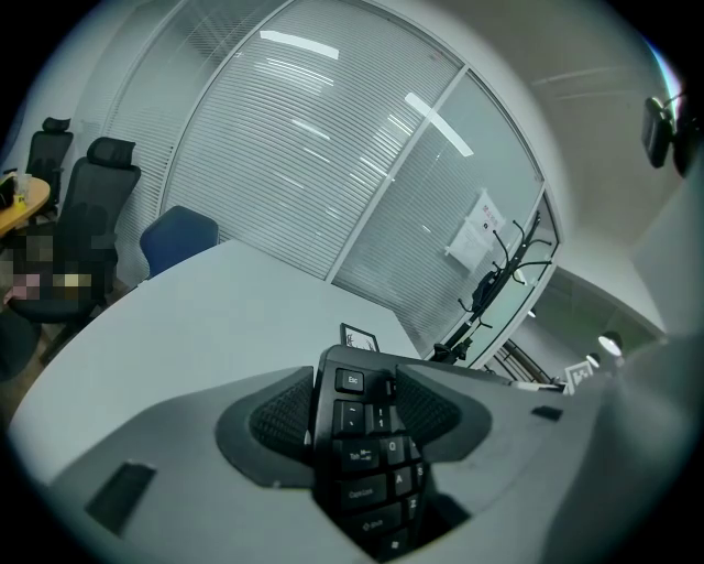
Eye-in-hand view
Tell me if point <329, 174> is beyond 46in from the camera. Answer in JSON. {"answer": false}
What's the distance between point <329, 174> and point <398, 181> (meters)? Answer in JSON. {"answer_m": 0.340}
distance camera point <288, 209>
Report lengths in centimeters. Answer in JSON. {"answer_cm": 71.1}
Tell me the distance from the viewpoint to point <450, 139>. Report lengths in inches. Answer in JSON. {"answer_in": 25.5}
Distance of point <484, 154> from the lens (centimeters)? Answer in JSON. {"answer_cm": 68.5}
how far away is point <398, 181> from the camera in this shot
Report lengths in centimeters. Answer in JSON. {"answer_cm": 73.3}
